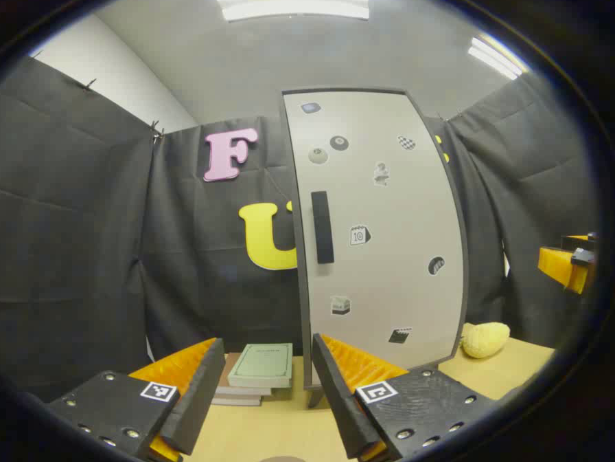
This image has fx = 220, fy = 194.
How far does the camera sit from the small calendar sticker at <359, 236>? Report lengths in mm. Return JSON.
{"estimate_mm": 448}
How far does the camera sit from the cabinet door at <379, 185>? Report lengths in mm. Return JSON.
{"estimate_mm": 463}
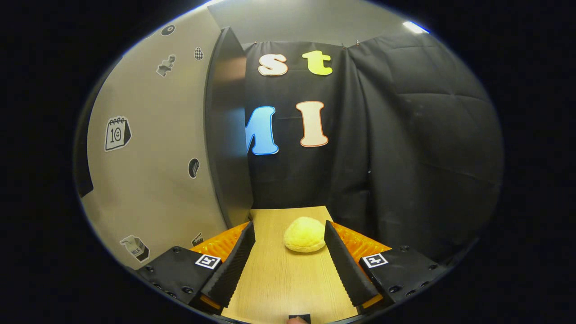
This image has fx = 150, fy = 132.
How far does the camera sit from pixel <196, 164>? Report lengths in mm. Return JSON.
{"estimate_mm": 249}
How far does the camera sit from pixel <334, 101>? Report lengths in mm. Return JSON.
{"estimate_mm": 751}
